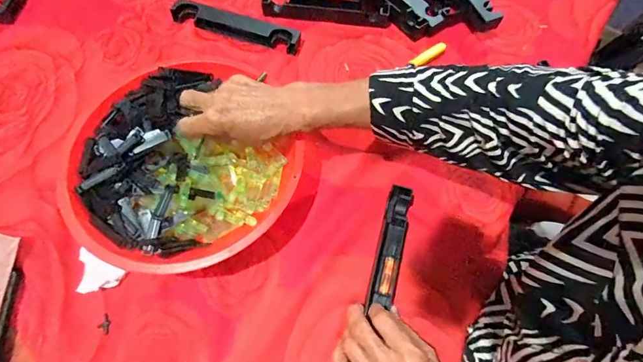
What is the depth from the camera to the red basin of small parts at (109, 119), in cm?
40.8
